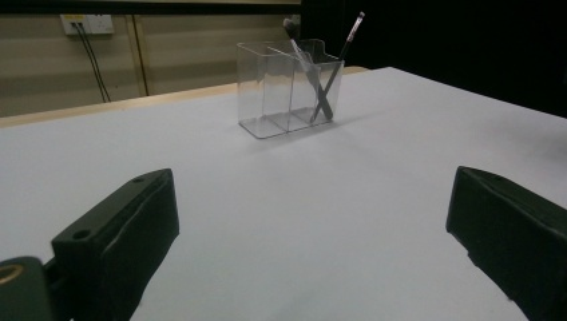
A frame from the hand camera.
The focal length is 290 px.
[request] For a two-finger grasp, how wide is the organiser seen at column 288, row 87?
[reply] My estimate is 131 mm.
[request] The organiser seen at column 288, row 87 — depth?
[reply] Approximately 338 mm.
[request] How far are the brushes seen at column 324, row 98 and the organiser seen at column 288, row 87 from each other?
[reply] I'd say 64 mm.
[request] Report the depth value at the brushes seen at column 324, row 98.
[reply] About 380 mm from the camera.
